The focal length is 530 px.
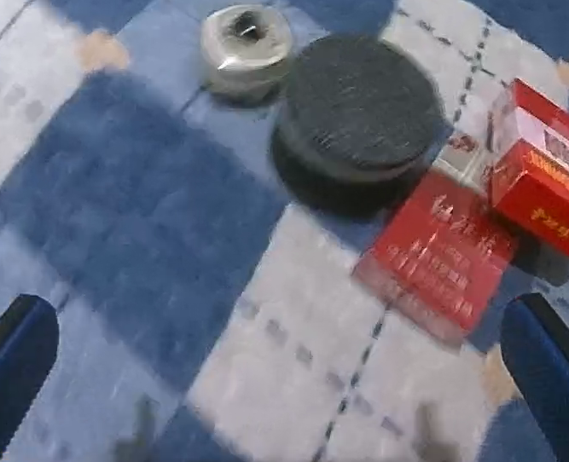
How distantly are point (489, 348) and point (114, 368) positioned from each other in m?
0.16

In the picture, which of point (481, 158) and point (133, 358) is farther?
point (481, 158)

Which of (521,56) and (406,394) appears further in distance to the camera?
(521,56)

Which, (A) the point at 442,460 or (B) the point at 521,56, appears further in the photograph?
(B) the point at 521,56

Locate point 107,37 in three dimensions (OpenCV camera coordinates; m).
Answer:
(-0.096, -0.101, 0.257)

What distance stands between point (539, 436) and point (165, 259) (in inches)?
7.20

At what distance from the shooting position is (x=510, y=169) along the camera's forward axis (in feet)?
0.69

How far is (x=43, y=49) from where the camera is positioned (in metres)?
0.25

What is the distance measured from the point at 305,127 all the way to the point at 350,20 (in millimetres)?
123

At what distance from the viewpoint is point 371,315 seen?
22.0 cm

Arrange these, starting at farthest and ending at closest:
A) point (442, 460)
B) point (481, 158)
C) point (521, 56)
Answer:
point (521, 56), point (481, 158), point (442, 460)

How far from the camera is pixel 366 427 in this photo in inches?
7.90

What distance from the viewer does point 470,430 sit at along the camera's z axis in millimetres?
204

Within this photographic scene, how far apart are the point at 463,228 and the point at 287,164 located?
8.4 centimetres

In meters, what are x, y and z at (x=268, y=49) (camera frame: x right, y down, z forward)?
(-0.007, -0.084, 0.233)

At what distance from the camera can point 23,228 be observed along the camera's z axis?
214 millimetres

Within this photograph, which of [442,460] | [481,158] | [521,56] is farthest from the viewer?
[521,56]

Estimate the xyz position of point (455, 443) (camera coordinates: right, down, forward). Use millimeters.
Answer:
(71, 91, 201)

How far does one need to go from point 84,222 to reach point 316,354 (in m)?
0.11

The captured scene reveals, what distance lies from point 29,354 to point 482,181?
20.2 cm

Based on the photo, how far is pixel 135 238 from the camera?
22.0cm

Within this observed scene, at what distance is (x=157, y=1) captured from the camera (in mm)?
272

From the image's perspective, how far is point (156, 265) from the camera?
0.22m
